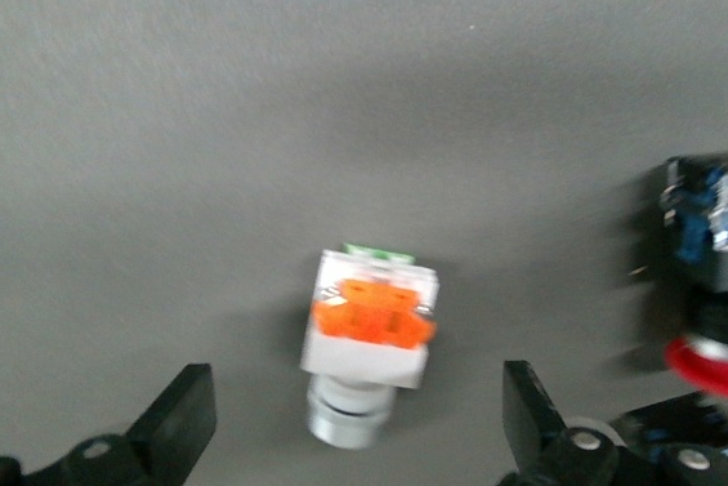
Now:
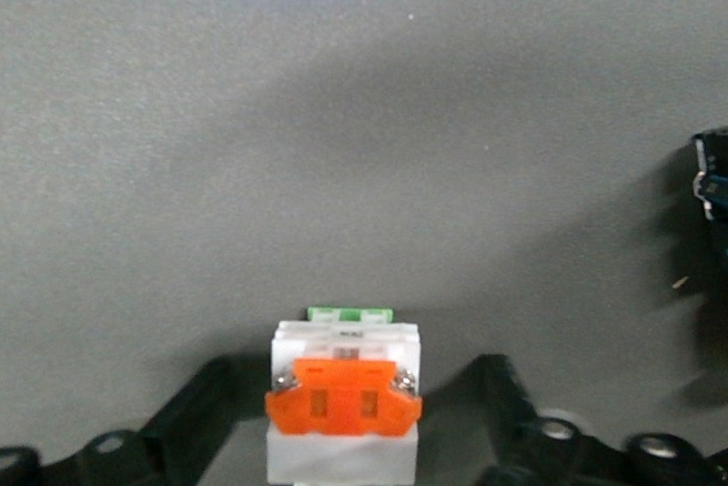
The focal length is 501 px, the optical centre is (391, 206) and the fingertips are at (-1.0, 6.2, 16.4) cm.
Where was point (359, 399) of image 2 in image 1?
[387, 316]
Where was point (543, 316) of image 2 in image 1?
[527, 280]
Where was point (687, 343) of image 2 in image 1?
[634, 318]
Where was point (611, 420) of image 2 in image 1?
[566, 372]
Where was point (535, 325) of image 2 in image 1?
[520, 286]
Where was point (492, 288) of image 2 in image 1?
[493, 252]
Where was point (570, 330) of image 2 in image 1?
[547, 294]
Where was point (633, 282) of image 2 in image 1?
[601, 265]
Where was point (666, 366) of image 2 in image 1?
[615, 335]
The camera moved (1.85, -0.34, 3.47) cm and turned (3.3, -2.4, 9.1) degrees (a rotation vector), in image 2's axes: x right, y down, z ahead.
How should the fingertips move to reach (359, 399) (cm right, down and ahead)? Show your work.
Match in image 1: (387, 316)
Lens distortion: small
With the camera's turn undone = (387, 316) rotated by (-3.3, 2.4, -9.1) degrees = (428, 344)
Disparity in x = 428 - 359 = 69 px
Pixels from centre = 428 - 391 = 37 px
Depth = (focal length × move right - pixels from centre × move ahead) / disparity = (501 × 1.85 - 37 × 3.47) / 69 = (926.85 - 128.39) / 69 = 798.46 / 69 = 11.6 cm
Right of the camera = (x - centre x) × depth / focal length = (359 - 391) × 11.6 / 501 = -0.7 cm
Down from the camera = (y - centre y) × depth / focal length = (399 - 206) × 11.6 / 501 = 4.5 cm
Offset = (right, down, depth) - fingertips = (-0.7, 4.5, 11.6) - (-1.0, 6.2, 16.4) = (0.3, -1.7, -4.8) cm
Is that point where the fingertips would close? no
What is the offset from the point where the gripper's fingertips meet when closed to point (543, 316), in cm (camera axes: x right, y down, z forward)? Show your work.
Match in image 1: (527, 280)
Lens distortion: small
With the camera's turn undone = (527, 280) rotated by (-3.3, 2.4, -9.1) degrees = (564, 286)
Disparity in y = 286 - 316 = -30 px
Pixels from centre = 286 - 206 = 80 px
Depth = (focal length × move down - pixels from centre × move ahead) / disparity = (501 × (-0.34) - 80 × 3.47) / (-30) = (-170.34 - 277.6) / (-30) = -447.94 / (-30) = 14.9 cm
Right of the camera = (x - centre x) × depth / focal length = (543 - 391) × 14.9 / 501 = 4.5 cm
Down from the camera = (y - centre y) × depth / focal length = (316 - 206) × 14.9 / 501 = 3.3 cm
Offset = (right, down, depth) - fingertips = (4.5, 3.3, 14.9) - (-1.0, 6.2, 16.4) = (5.5, -2.9, -1.5) cm
Is that point where the fingertips would close? no
